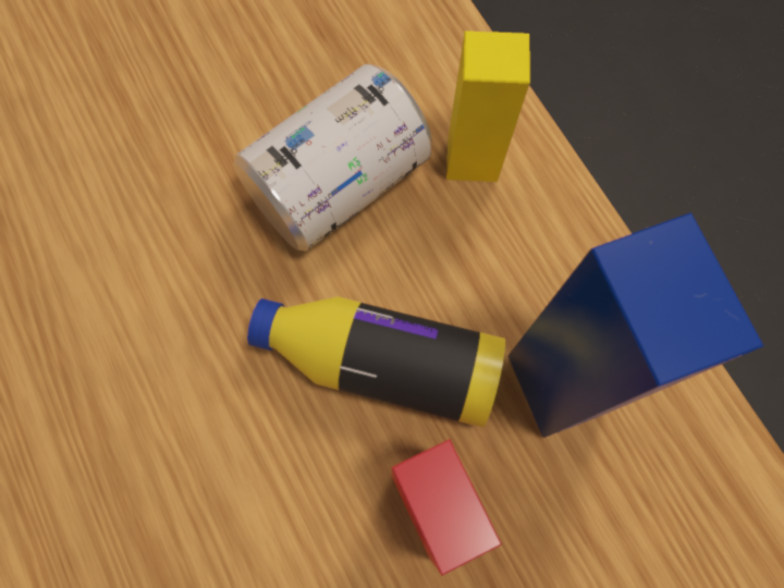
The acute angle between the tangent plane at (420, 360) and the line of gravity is 82 deg.
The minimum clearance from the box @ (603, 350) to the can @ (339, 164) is 5 in.
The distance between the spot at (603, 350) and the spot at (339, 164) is 8 in.
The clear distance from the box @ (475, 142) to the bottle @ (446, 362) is 4 in.
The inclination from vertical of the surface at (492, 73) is 90 deg.
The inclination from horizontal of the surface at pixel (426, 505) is 0 deg.
